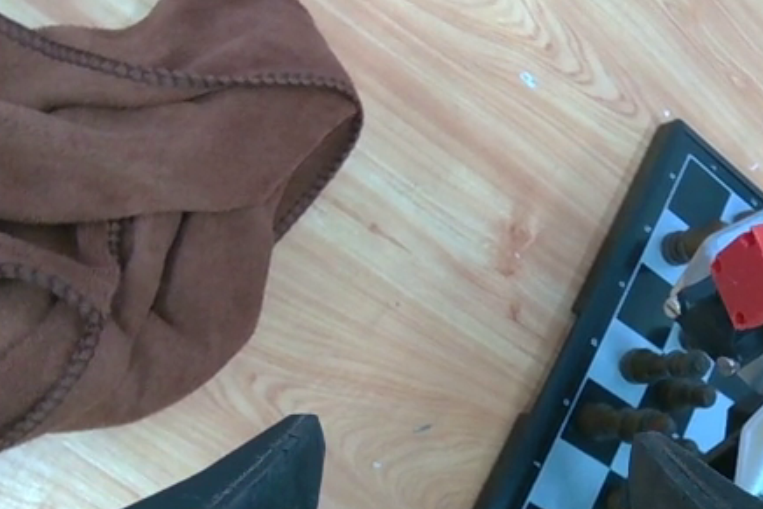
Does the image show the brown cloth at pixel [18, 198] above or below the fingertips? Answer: Above
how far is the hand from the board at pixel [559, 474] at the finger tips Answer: About 7.9in
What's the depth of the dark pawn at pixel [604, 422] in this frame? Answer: About 13.3in
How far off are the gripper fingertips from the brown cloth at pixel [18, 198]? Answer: About 7.2in
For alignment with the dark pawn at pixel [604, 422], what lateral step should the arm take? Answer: 2.2in to the right
